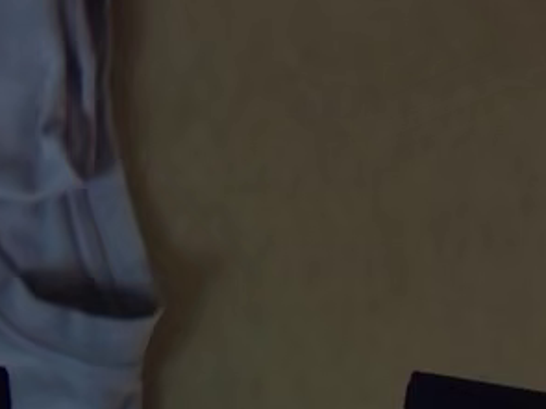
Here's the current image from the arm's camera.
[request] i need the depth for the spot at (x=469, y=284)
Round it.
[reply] 30 cm
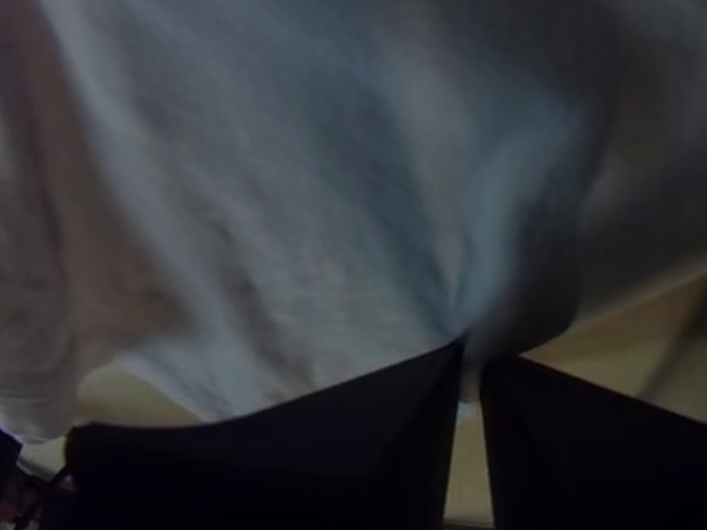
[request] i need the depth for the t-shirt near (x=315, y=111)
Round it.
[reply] 7 cm
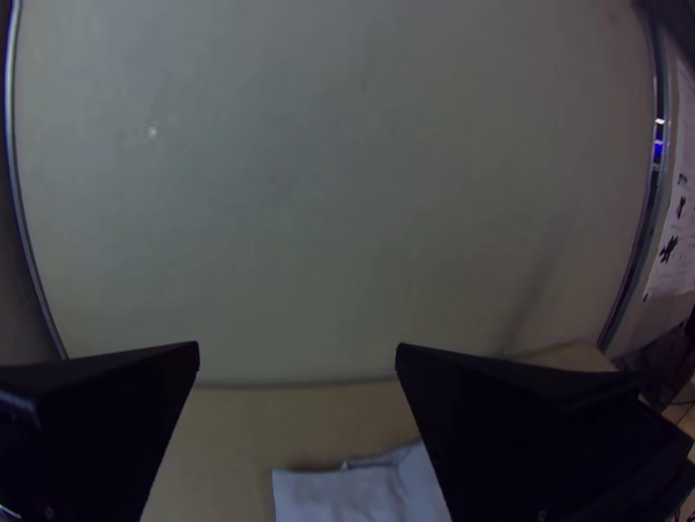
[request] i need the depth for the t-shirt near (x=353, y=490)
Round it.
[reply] 41 cm
